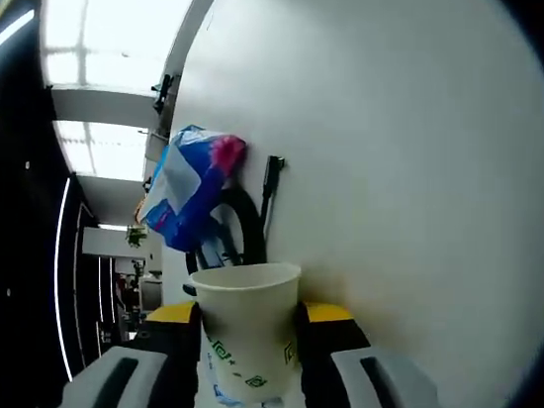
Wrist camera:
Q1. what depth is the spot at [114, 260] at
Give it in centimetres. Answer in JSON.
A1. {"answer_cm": 459.3}

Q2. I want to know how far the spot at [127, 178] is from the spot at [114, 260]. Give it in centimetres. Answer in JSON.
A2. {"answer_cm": 257.1}

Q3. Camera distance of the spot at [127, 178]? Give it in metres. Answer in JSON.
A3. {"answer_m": 4.027}

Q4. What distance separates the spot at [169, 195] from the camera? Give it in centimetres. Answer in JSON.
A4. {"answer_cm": 20.0}

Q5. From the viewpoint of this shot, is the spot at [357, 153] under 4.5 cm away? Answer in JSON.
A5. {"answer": false}

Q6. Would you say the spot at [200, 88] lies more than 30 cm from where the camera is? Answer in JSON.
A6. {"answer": true}

